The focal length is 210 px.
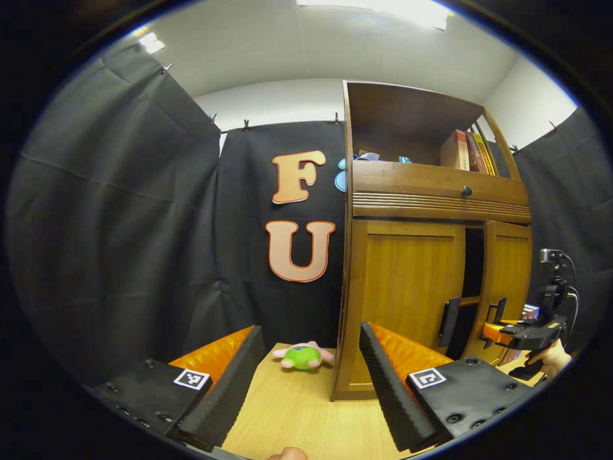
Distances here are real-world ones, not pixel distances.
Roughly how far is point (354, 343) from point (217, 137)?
139.9 cm

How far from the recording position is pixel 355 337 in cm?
41.5

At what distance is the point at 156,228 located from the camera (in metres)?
0.602

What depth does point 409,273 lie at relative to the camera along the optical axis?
418 millimetres

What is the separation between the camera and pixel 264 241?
1.041 metres

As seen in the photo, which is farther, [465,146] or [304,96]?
[304,96]

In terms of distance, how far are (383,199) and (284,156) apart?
2.750 feet

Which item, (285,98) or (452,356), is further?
(285,98)

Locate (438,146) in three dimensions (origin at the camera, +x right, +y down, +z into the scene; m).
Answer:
(0.680, -0.496, 0.828)

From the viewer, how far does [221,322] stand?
857mm

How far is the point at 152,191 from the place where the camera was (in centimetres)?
58.8

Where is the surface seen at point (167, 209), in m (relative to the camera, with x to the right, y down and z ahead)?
(-0.542, -0.092, 0.666)

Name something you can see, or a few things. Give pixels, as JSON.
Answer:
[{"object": "desk", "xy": [297, 411]}]

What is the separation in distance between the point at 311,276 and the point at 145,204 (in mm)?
804

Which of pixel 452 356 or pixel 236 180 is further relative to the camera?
pixel 236 180

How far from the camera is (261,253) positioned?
1037 millimetres

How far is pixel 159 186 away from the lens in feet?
2.041

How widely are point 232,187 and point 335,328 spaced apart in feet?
3.355
